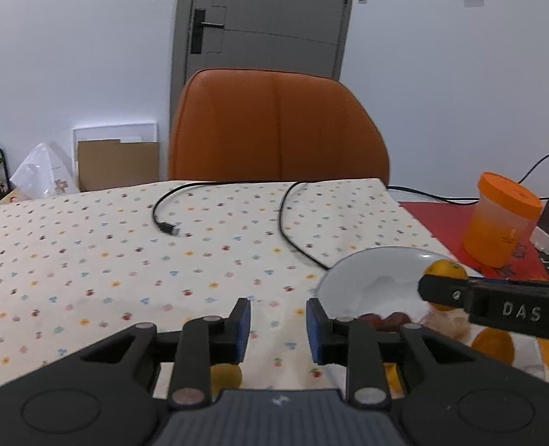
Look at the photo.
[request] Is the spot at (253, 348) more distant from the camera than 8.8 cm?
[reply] Yes
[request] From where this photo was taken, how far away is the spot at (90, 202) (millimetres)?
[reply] 354
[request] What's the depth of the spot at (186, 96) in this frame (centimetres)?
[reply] 45.5
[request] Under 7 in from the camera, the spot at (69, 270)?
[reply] No
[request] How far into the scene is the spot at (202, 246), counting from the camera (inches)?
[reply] 12.2
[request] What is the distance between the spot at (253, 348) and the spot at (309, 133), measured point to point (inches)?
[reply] 19.4
